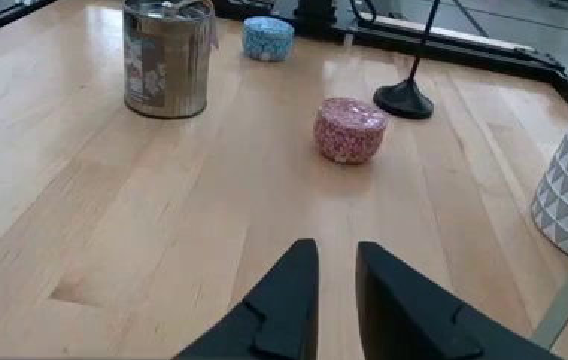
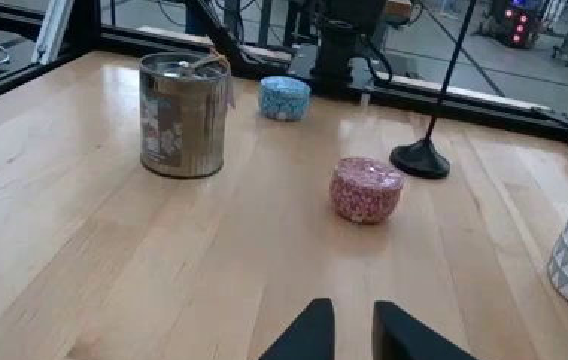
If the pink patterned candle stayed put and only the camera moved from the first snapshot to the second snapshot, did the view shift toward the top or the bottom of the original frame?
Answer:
The top
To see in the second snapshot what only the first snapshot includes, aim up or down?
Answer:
Down
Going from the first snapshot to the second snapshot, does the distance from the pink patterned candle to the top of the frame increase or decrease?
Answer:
Increase
